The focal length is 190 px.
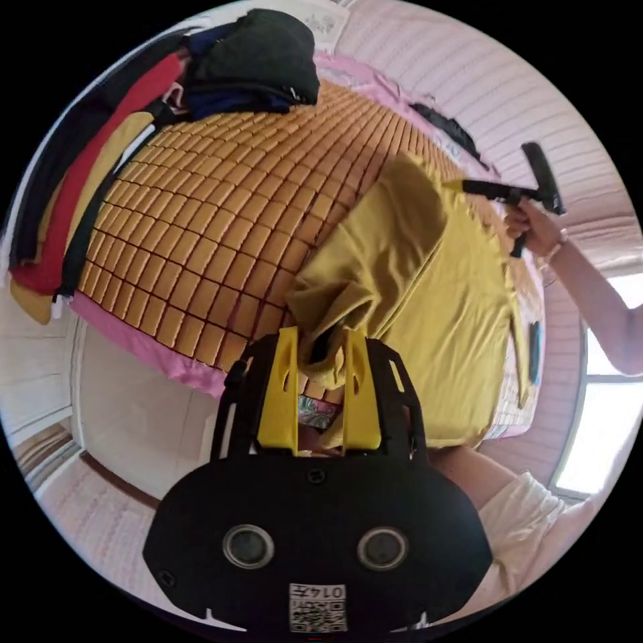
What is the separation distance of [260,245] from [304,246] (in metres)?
0.049

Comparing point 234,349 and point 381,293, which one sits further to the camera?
point 381,293

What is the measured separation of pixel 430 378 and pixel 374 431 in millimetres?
246

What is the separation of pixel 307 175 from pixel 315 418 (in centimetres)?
32.7

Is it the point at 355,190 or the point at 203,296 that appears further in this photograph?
the point at 355,190

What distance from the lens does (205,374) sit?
173mm

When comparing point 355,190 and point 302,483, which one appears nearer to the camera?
point 302,483

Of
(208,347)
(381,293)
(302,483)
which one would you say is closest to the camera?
(302,483)

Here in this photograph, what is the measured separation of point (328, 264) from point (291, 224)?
6.7 centimetres

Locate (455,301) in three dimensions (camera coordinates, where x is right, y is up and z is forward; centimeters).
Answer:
(23.2, 4.7, 28.8)

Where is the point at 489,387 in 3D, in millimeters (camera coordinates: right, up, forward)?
(394, -142, 334)

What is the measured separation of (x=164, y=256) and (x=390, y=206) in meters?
0.310

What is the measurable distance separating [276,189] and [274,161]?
58 mm

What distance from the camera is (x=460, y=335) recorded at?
0.288 m

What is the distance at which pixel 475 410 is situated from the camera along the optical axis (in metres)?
0.309

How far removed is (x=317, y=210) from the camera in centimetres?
21.1

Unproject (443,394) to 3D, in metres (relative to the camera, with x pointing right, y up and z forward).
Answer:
(0.199, -0.111, 0.270)

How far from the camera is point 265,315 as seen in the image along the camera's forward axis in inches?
7.33

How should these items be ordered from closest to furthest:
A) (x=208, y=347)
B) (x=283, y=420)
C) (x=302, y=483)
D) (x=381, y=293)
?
(x=302, y=483) < (x=283, y=420) < (x=208, y=347) < (x=381, y=293)

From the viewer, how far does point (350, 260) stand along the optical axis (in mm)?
218

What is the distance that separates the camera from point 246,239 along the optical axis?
18.5 centimetres

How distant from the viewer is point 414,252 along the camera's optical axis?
23.4cm

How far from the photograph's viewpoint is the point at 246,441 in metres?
0.057
